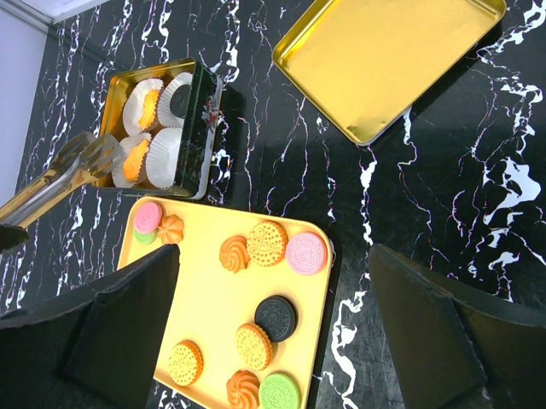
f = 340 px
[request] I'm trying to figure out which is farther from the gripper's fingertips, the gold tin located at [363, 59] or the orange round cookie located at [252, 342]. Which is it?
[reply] gold tin
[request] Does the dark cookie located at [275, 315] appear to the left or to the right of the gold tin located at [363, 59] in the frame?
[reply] left
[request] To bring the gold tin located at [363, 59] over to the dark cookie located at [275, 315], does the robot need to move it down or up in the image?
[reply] down
